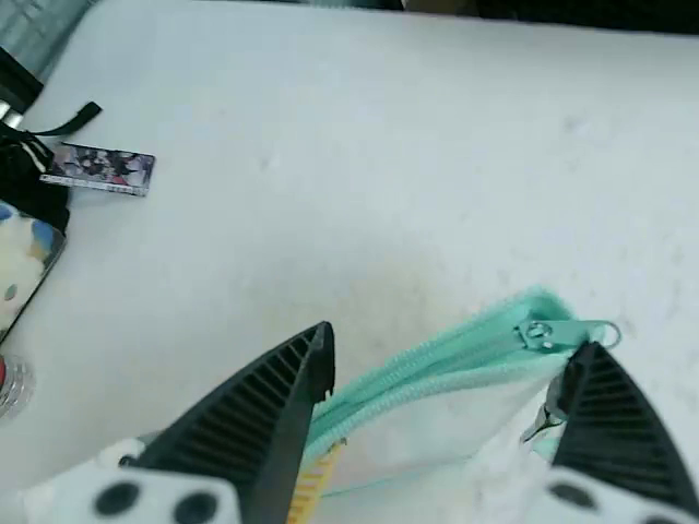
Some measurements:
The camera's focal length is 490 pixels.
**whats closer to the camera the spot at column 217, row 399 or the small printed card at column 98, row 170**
The spot at column 217, row 399.

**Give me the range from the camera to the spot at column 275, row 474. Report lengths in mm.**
~94 mm.

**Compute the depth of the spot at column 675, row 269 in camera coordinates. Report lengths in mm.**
~355 mm.

